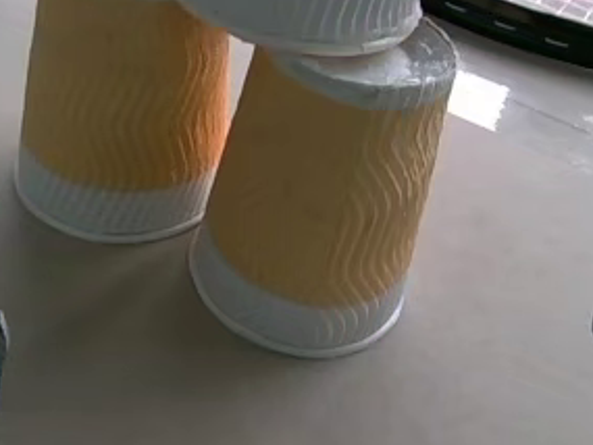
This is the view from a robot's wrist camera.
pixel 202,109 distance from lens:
24.8 centimetres
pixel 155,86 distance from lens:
23.5 centimetres
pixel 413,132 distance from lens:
21.3 centimetres
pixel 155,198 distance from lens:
25.5 centimetres
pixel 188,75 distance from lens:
23.8 centimetres
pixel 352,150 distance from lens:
20.9 centimetres
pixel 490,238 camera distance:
30.1 centimetres
